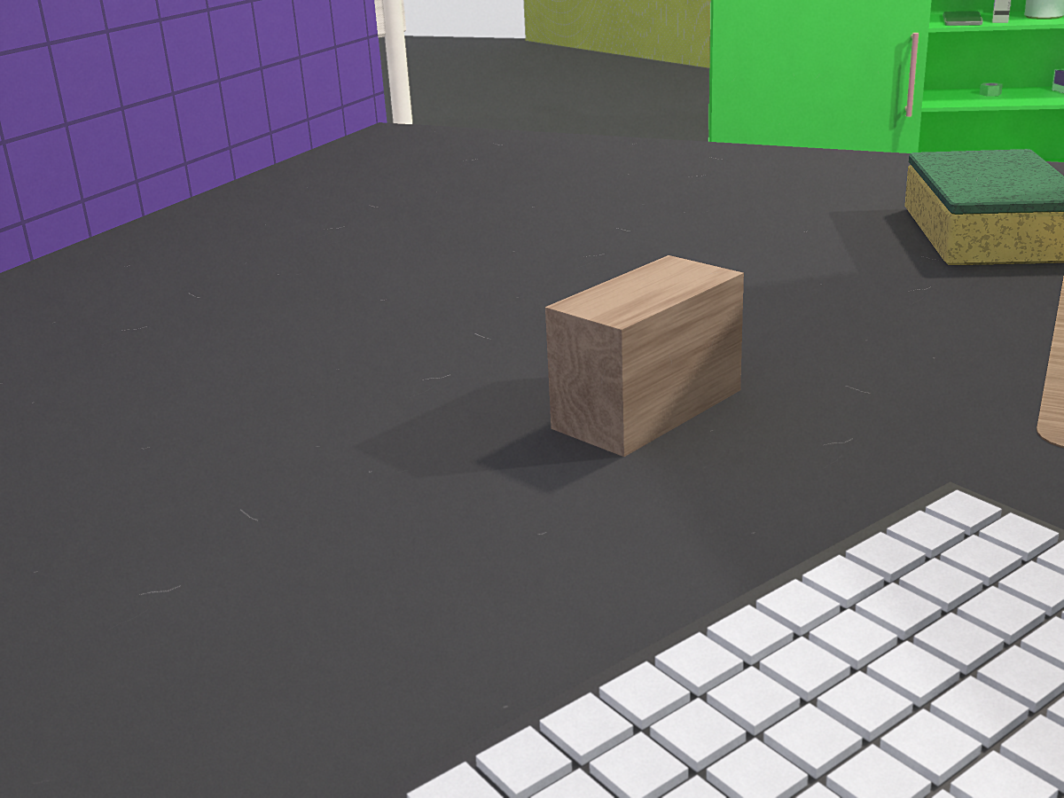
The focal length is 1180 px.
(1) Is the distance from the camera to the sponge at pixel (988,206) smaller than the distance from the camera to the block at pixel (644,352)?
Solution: Nope.
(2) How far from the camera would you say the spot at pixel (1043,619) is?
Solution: 31.9 cm.
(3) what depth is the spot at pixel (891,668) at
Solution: 30.0 cm.
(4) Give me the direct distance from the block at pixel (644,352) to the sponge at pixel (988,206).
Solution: 26.1 cm.
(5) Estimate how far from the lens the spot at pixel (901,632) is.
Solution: 31.5 cm.
